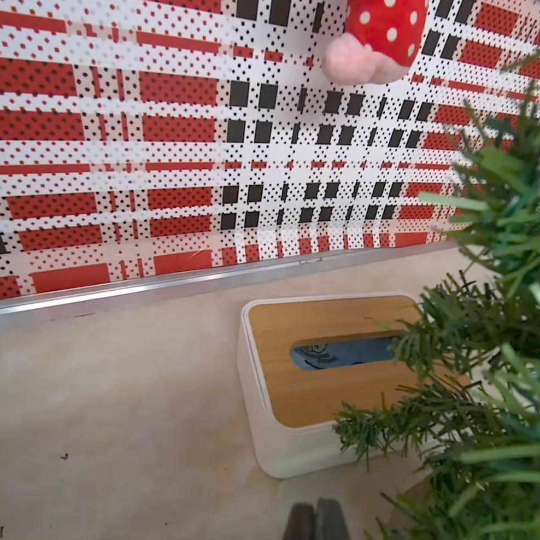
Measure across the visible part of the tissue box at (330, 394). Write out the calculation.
Real size ≈ 13.5 cm
Opposite edges: (324, 296), (335, 466)
Size in the image = √((335 - 324)² + (466 - 296)²) = 170 px
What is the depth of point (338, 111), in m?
0.423
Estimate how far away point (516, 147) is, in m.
0.099
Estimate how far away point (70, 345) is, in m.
0.317
